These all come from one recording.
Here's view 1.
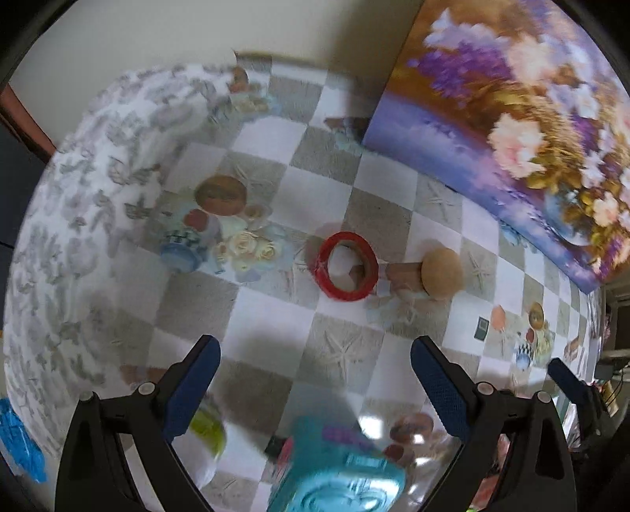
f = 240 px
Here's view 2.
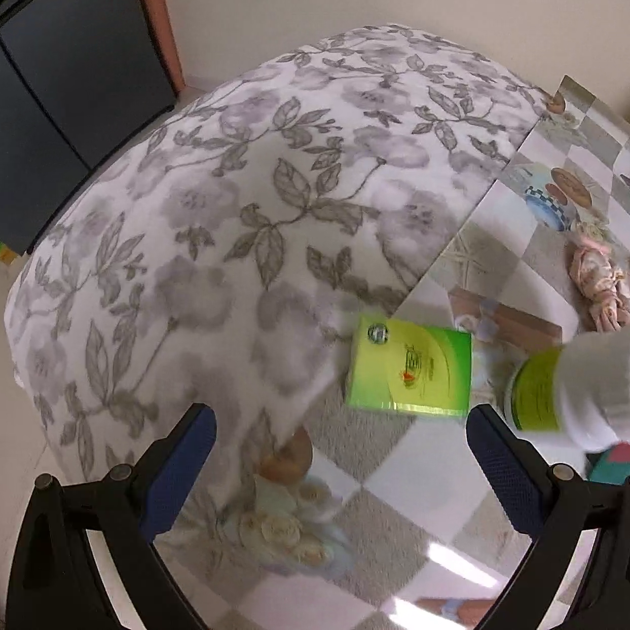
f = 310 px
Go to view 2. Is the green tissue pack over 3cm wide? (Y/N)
Y

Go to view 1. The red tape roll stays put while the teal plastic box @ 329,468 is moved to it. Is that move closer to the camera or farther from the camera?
farther

